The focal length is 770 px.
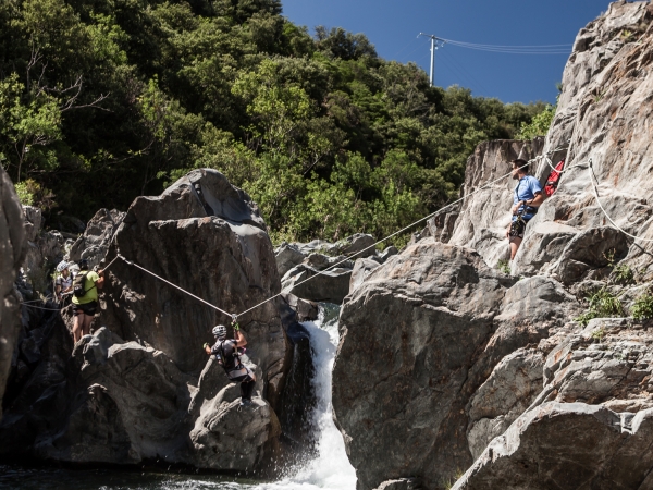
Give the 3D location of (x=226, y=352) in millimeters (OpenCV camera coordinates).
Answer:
(-2106, 2268, 16415)

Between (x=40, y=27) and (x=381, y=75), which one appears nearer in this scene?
(x=40, y=27)

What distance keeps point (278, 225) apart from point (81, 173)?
12.2 m

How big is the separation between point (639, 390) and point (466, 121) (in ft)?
203

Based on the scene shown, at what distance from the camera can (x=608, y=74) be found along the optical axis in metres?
17.3

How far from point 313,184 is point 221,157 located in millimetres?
6988

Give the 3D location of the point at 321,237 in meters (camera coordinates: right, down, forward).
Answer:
(-0.29, -0.42, 46.22)

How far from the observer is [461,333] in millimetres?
12913

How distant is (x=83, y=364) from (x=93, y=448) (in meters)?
1.97

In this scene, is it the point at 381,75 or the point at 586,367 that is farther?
the point at 381,75

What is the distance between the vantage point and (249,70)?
55065 millimetres

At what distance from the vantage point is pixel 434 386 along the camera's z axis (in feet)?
42.8

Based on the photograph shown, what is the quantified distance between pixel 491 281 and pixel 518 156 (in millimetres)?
15644

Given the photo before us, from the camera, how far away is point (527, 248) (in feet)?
46.5

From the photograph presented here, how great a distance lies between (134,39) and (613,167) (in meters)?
40.9

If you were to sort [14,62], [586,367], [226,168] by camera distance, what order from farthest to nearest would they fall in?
[226,168]
[14,62]
[586,367]

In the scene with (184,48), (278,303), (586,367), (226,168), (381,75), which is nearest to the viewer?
(586,367)

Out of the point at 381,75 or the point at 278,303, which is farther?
the point at 381,75

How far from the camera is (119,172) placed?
40499 mm

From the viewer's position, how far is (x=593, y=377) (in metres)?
10.9

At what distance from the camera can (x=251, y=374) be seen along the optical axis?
1714 centimetres

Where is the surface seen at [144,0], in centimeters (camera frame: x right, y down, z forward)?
(-1371, -1838, 5844)

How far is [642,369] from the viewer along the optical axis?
10748 mm
